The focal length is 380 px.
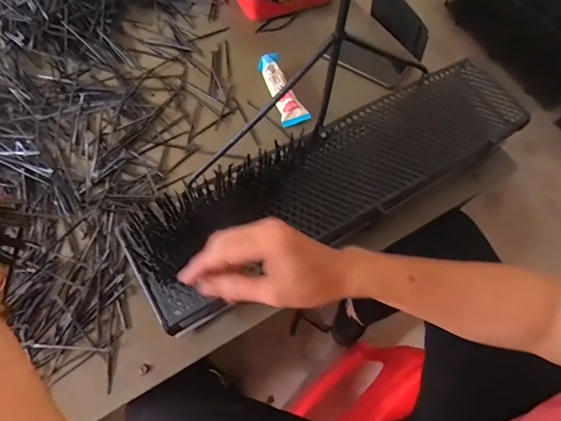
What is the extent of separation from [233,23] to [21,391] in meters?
0.71

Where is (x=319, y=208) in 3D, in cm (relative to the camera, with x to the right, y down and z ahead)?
(5.1, -0.3, 49.7)

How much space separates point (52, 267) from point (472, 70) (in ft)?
2.31

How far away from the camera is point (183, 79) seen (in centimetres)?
67.3

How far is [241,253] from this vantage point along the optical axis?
296 millimetres

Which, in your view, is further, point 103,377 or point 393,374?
point 393,374

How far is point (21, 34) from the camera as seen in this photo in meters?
0.66

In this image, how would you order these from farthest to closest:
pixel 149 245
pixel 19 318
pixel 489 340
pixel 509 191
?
pixel 509 191 > pixel 19 318 > pixel 149 245 > pixel 489 340

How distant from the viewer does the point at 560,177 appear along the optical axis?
1.35m

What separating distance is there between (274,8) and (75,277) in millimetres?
638

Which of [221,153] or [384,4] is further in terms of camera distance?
[384,4]

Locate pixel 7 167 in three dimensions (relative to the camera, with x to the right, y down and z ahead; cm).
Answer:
(-40.6, -6.3, 56.1)

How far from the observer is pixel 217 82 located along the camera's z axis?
2.205 feet

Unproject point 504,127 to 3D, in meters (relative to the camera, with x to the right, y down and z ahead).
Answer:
(0.356, -0.132, 0.599)

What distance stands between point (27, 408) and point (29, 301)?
0.30 metres

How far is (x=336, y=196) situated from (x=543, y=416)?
30.8 cm

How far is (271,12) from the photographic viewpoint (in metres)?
0.79

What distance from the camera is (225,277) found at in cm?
30.3

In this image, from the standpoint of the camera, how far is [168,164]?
0.59 meters

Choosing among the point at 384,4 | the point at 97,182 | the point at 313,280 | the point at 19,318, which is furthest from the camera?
the point at 384,4

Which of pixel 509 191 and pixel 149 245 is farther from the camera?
pixel 509 191

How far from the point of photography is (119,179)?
57.3cm

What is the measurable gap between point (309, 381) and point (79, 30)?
917 millimetres
